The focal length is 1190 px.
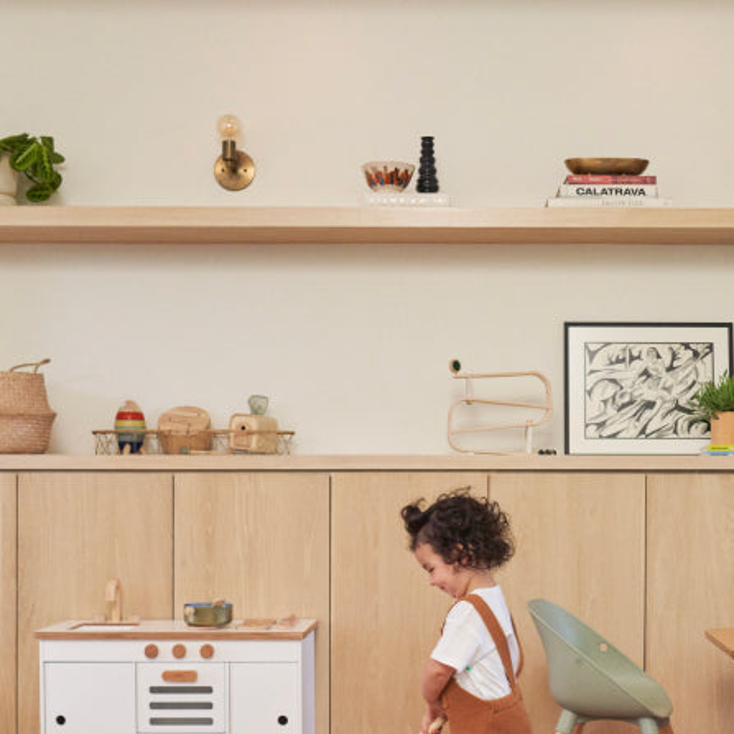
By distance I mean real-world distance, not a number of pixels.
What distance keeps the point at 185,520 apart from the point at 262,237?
1062 millimetres

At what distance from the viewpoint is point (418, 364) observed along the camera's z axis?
4.34 metres

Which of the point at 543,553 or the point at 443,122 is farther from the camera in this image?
the point at 443,122

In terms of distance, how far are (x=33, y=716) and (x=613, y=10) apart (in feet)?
10.4

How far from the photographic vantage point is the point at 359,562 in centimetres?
379

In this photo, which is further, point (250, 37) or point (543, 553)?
point (250, 37)

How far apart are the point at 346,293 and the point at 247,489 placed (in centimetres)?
91

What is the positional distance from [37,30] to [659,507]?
9.28 ft

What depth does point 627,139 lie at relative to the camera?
4.36 m

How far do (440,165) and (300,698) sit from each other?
1996 mm

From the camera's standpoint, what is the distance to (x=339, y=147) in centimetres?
444

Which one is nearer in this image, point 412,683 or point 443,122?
point 412,683

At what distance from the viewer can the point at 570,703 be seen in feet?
9.81

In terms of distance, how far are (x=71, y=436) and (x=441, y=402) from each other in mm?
1355

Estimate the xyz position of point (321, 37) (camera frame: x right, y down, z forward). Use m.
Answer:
(-0.16, -1.20, 4.47)

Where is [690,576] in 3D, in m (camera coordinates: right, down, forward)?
(1.04, 0.67, 3.70)

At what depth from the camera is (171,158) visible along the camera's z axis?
448cm

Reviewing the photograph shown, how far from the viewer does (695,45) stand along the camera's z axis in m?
4.38

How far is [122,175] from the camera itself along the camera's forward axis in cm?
448

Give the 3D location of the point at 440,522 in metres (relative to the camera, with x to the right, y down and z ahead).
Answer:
(0.17, 0.37, 2.77)

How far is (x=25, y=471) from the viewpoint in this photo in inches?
153
